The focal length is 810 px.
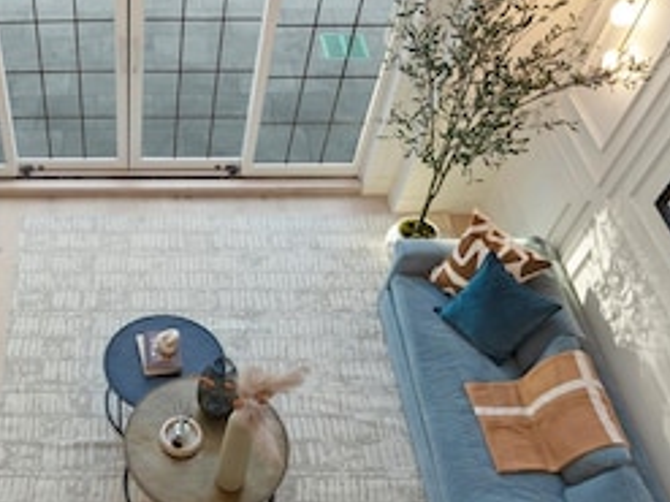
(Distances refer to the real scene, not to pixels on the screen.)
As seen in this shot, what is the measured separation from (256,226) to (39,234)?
4.36 feet

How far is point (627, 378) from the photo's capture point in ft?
13.8

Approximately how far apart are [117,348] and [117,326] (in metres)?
0.58

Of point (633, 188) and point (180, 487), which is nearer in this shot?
point (180, 487)

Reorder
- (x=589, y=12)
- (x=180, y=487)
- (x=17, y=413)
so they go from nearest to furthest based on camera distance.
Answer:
(x=180, y=487)
(x=17, y=413)
(x=589, y=12)

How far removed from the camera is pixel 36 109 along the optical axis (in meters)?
5.09

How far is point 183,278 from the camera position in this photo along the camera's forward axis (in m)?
4.67

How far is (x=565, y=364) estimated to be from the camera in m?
3.96

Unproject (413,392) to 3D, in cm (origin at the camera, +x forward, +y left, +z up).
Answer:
(414, -36, -70)

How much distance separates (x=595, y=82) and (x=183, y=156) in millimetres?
2349

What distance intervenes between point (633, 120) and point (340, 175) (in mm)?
1786

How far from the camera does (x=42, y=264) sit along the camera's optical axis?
14.9 ft

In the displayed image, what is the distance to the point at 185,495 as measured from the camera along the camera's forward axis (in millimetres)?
3191

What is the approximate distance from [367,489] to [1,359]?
78.2 inches

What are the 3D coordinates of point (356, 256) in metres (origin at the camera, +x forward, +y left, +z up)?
(5.06, -0.09, -0.05)

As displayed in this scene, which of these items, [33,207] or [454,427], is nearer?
[454,427]

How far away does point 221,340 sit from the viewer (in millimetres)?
4384

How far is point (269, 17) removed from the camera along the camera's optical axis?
466cm

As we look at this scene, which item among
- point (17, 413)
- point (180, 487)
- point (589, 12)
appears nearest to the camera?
point (180, 487)

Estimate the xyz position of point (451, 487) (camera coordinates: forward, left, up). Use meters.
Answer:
(3.67, -0.49, -1.04)

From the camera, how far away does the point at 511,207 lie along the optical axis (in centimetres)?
532

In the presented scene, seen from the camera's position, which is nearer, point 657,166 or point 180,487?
point 180,487

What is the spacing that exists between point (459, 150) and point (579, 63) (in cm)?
73
